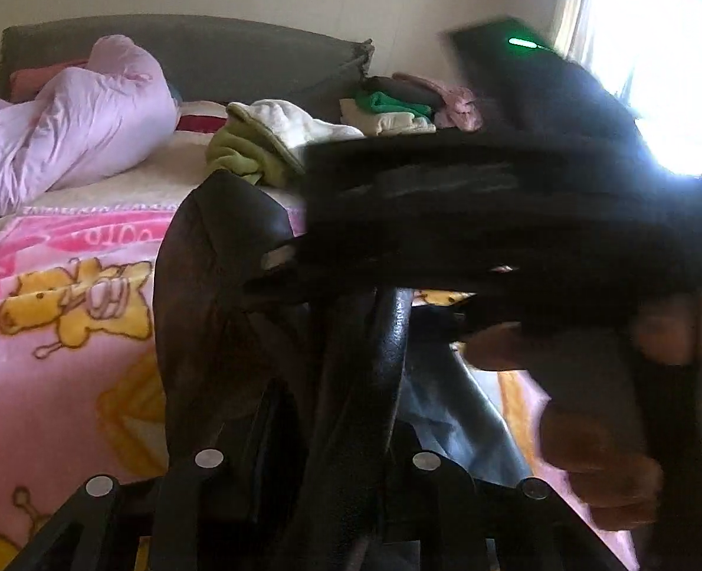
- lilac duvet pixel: column 22, row 147
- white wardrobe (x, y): Not in view
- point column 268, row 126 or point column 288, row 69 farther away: Point column 288, row 69
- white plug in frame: No
